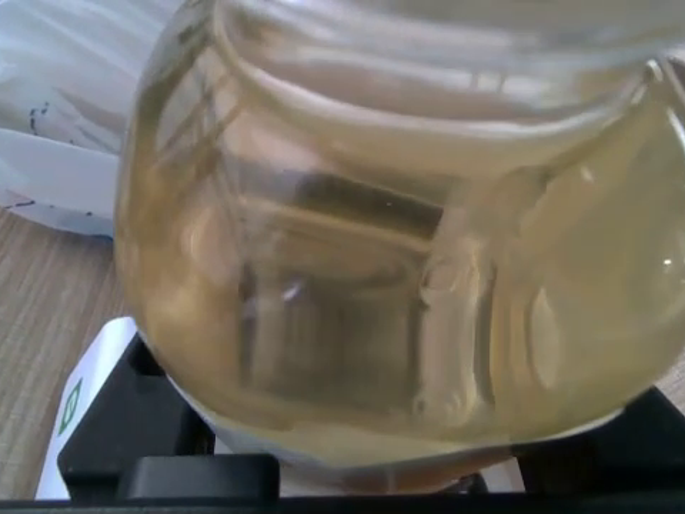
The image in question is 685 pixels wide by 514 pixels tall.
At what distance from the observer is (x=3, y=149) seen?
201 mm

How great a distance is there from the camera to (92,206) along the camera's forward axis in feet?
0.741

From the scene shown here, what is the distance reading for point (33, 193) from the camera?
8.51 inches

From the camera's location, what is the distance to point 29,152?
201 mm

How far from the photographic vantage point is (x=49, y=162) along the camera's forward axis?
0.207 m

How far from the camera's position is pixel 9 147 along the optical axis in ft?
0.654
